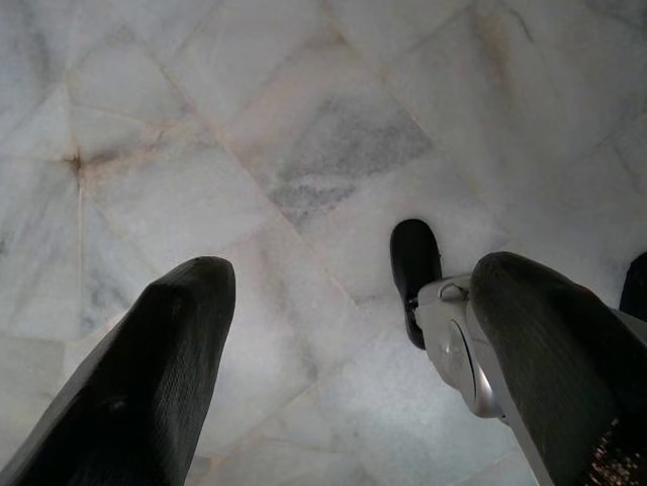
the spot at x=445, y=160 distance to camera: 64.0 cm
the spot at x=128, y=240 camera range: 70.9 cm
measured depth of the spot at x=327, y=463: 68.6 cm
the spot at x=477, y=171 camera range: 63.6 cm
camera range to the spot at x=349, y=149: 65.5 cm
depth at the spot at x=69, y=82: 71.0 cm
